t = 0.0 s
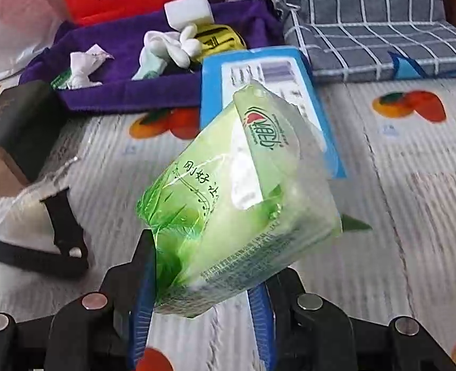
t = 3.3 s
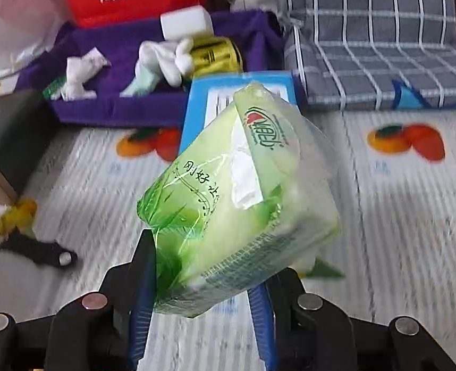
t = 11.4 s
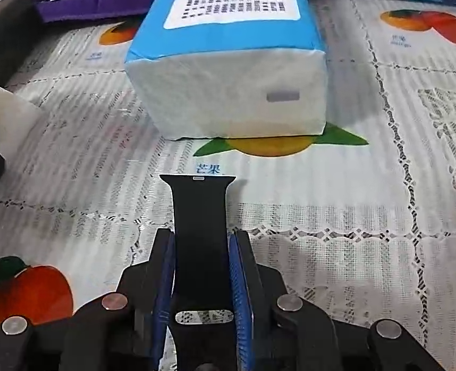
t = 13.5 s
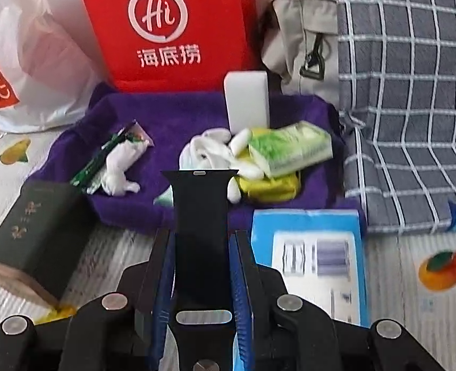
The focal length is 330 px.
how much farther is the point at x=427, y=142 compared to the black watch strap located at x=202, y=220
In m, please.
0.238 m
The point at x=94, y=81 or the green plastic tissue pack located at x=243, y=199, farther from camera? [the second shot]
The point at x=94, y=81
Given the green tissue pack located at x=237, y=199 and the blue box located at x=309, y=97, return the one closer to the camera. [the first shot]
The green tissue pack
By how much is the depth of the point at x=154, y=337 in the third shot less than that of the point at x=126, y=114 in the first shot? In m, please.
0.270 m
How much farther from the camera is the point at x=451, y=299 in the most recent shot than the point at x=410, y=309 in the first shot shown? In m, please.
0.066 m
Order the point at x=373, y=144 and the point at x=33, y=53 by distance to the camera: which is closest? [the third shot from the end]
The point at x=373, y=144
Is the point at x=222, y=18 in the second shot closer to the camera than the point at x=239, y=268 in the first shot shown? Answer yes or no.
No
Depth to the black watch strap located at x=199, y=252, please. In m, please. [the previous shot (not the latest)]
0.122 m
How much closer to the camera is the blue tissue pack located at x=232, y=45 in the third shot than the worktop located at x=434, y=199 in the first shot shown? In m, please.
0.095 m
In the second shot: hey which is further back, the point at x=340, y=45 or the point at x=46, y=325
The point at x=340, y=45
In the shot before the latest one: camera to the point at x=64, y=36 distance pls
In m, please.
0.285 m
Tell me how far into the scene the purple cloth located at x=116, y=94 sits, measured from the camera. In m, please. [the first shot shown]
0.321 m
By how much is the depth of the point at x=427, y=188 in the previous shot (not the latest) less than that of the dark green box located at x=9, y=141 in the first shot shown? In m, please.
0.120 m
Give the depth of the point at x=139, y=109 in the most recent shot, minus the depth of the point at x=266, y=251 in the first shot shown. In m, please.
0.401 m
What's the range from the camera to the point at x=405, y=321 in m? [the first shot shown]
0.069 m
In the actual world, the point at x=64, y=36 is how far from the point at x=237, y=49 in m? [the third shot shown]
0.256 m
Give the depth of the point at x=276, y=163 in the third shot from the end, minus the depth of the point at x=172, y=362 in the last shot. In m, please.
-0.168 m
